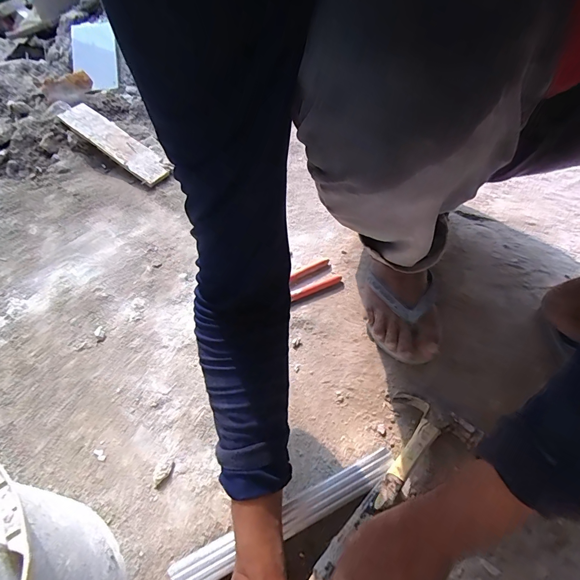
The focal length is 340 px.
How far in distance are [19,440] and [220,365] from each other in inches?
13.58

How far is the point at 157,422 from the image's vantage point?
45.9 cm

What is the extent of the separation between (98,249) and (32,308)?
0.474ft

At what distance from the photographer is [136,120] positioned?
84.0 cm

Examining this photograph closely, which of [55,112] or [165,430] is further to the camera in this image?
[55,112]

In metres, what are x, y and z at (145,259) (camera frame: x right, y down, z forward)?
(-0.262, -0.056, 0.623)

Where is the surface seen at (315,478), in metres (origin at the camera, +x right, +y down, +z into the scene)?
(0.030, 0.224, 0.411)

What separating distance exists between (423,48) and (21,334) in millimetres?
650

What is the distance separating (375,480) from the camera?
38.0 cm

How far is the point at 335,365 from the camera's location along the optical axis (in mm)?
493

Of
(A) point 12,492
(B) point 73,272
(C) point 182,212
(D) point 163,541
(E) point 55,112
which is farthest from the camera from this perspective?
(E) point 55,112

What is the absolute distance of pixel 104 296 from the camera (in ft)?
1.91

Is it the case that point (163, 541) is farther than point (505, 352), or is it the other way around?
point (505, 352)

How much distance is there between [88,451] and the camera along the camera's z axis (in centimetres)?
44.2

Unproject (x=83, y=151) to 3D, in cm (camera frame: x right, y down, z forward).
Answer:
(-46.0, -30.9, 76.6)

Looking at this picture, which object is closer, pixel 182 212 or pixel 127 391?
pixel 127 391

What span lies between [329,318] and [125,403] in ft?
1.04

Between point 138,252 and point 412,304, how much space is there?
0.48 metres

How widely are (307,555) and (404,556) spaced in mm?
172

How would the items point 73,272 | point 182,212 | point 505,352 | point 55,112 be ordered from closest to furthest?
point 505,352, point 73,272, point 182,212, point 55,112

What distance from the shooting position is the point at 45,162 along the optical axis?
29.54 inches

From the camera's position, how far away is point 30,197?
71.0 cm

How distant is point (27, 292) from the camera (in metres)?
0.59
